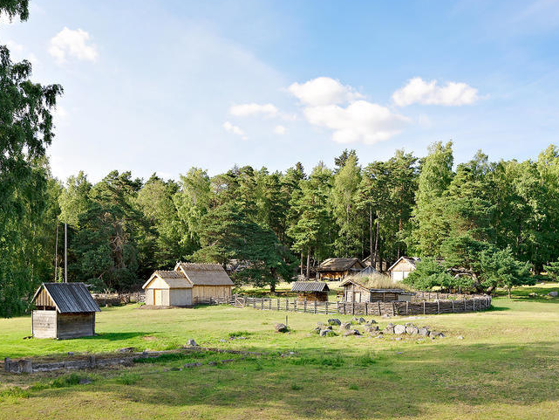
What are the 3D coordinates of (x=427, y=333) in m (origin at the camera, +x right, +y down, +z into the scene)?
(8.33, 6.96, 28.55)

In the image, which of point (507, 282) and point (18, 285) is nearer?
point (18, 285)

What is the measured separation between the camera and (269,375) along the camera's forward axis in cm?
1844

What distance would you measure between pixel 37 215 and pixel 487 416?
2022cm

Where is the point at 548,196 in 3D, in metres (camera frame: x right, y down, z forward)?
(40.42, -2.11, 77.45)

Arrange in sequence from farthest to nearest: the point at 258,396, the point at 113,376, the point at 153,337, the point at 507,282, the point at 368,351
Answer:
the point at 507,282 → the point at 153,337 → the point at 368,351 → the point at 113,376 → the point at 258,396

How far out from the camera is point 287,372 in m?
19.1

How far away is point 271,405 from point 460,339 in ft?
52.5

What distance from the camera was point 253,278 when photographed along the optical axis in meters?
67.1

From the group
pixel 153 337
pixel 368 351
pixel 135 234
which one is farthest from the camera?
pixel 135 234

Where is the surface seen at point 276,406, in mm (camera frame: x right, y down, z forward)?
(-122, 5649, 14241)

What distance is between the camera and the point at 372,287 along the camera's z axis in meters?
52.7

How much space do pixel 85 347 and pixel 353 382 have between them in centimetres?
1642

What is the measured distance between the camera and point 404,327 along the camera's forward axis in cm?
2969

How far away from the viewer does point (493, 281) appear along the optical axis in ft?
176

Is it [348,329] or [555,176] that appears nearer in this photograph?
[348,329]

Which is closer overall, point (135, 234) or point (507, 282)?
point (507, 282)

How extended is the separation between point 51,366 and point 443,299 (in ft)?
128

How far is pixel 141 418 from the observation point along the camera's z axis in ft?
42.6

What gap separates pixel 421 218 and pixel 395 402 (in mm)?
61313

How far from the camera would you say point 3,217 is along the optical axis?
20362 mm

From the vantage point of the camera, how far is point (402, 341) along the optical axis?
27.1 m

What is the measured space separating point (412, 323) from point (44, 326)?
955 inches
